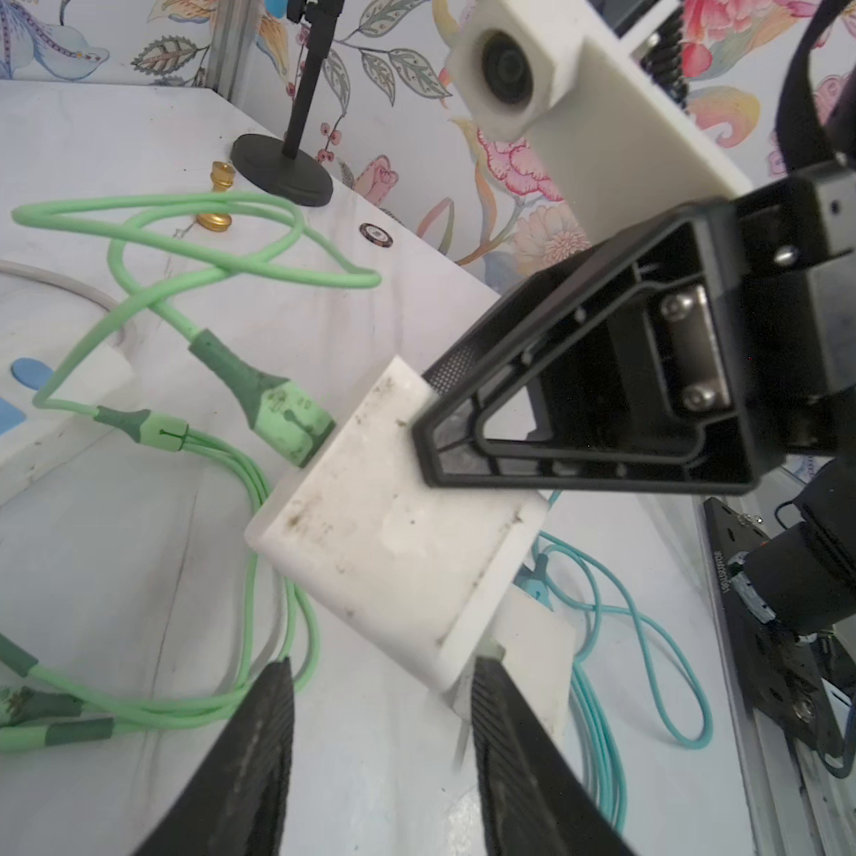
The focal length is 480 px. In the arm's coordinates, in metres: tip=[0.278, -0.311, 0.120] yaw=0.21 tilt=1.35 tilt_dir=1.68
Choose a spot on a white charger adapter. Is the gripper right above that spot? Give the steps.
White charger adapter: at (375, 511)
Spot straight below the gripper: (247, 821)
Gap right in the image ≈ -0.010 m (as if seen from straight overhead; perspective puts the point's pixel right of the landing spot)
Gap up in the image ≈ 0.027 m
Image right, in the arm's axes = (cos(yaw), sin(yaw)) = (cos(0.21), sin(0.21)) = (0.978, 0.208)
Image up, in the arm's axes = (-sin(yaw), cos(yaw)) = (-0.208, 0.978)
Move = gap right × image right + gap up × image up = -0.010 × (0.978, 0.208) + 0.027 × (-0.208, 0.978) = (-0.015, 0.024) m
New position = tip + move = (0.278, -0.311) + (-0.015, 0.024) = (0.263, -0.287) m
Distance to move = √((-0.015)² + 0.024²) = 0.028 m
Lined up (within 0.02 m)? 0.028 ≥ 0.02, so no
